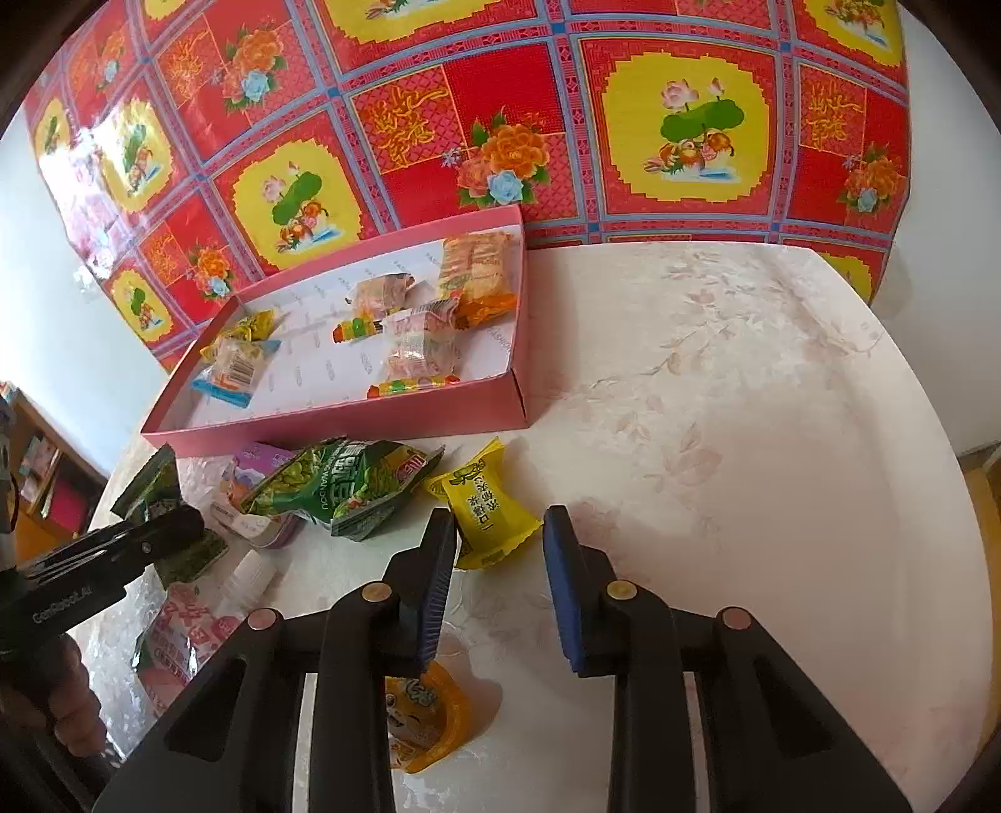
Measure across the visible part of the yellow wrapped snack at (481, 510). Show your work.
Physical span ≈ 3.5 cm
Opposite edges: (460, 466), (505, 558)
Span in the image = √((505 − 460)² + (558 − 466)²) = 102 px
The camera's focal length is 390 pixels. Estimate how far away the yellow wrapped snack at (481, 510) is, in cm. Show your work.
Depth = focal length × physical span ÷ span in the image = 390 × 3.5 ÷ 102 = 13.4 cm
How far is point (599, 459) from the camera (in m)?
0.145
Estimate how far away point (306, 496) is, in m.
0.125
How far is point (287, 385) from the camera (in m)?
0.223
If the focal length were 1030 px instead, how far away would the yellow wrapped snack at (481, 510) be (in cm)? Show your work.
Depth = focal length × physical span ÷ span in the image = 1030 × 3.5 ÷ 102 = 35.3 cm
